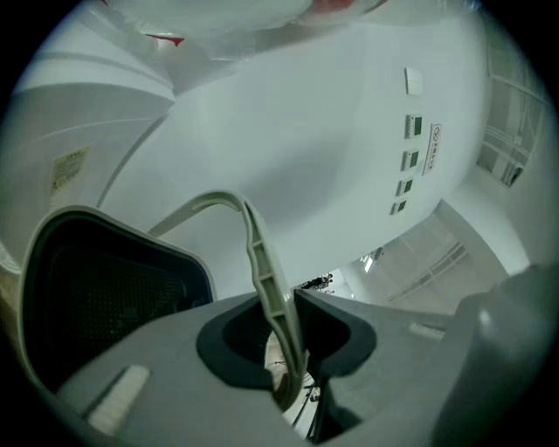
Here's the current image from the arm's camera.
Give me the range from the camera to the spot at pixel [330, 280]. Use m. Round it. Digits only. Answer: 4.16
Which is more close to camera, the spot at pixel [382, 293] or the spot at pixel [243, 243]? Answer: spot at pixel [243, 243]
More than 0.65 metres between the camera and the spot at pixel [197, 236]? Yes or no? Answer: No
how far away is the spot at pixel [197, 124] from the camera in this shot
Use m. Round it. Digits only. Answer: 0.19
